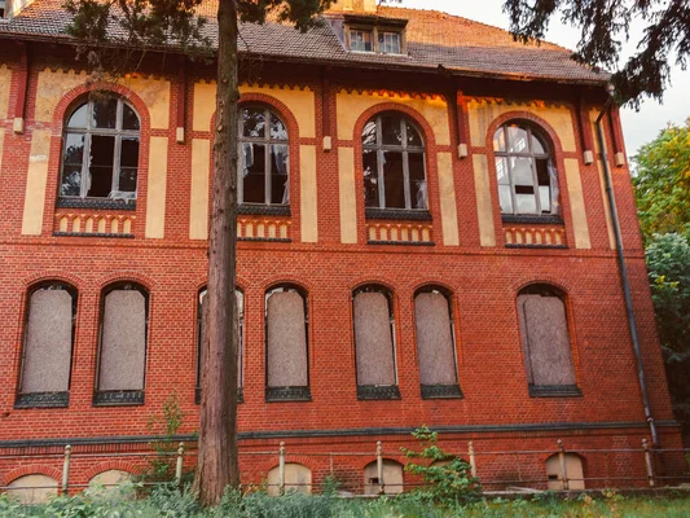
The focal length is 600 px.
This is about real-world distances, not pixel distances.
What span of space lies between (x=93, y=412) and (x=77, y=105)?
6.61 meters

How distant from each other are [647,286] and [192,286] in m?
10.6

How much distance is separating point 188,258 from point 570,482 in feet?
30.9

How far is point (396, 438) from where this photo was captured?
12.3 m

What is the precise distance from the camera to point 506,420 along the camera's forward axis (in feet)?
42.5

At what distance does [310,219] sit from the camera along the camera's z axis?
13.4 m

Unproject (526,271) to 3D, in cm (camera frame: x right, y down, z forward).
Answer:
(419, 28, 1405)

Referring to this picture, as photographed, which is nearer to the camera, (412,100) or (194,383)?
(194,383)

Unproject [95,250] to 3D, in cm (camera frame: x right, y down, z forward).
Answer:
(-511, -17, 1215)

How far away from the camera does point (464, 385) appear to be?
42.8ft

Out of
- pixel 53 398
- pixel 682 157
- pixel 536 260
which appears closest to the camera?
pixel 53 398

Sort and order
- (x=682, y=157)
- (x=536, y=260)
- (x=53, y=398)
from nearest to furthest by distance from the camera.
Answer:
(x=53, y=398) < (x=536, y=260) < (x=682, y=157)

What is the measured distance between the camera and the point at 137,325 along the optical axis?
12194 millimetres

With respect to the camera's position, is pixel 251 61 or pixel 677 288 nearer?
pixel 251 61

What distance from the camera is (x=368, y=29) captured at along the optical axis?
15.7 meters

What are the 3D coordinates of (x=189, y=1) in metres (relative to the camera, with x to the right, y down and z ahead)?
(-2.63, -4.35, 10.10)

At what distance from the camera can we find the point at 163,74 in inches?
526

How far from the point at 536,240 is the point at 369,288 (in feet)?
13.9

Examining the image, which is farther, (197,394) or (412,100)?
(412,100)

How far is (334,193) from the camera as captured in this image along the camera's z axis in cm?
1365

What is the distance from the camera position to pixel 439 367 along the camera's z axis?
13.3 metres

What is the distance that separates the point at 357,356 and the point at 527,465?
4.17 metres

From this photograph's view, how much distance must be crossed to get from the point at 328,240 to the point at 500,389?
4.95m
